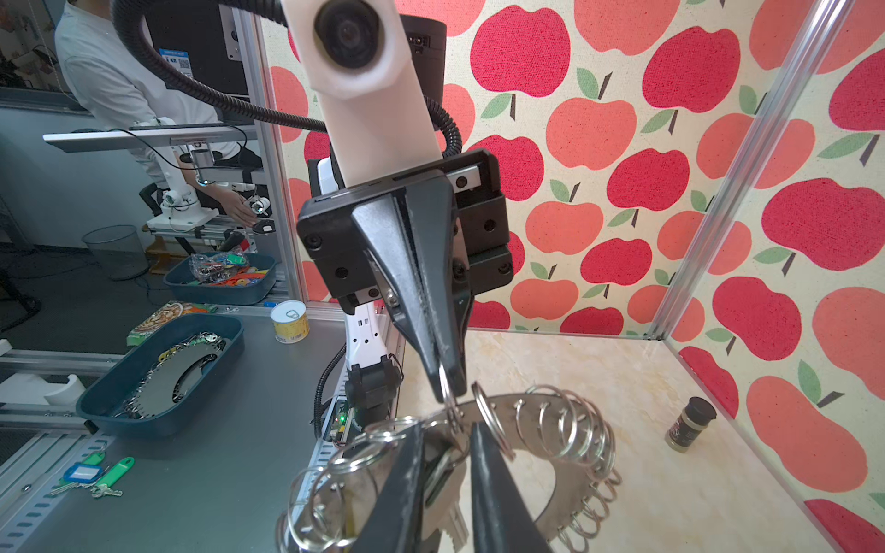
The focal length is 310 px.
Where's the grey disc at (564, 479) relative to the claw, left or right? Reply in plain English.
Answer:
Aligning the TCP with the grey disc at (564, 479) requires a shift to the right.
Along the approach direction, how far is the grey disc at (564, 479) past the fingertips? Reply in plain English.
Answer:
The forward offset of the grey disc at (564, 479) from the gripper's fingertips along the gripper's axis is 1.3 centimeters.
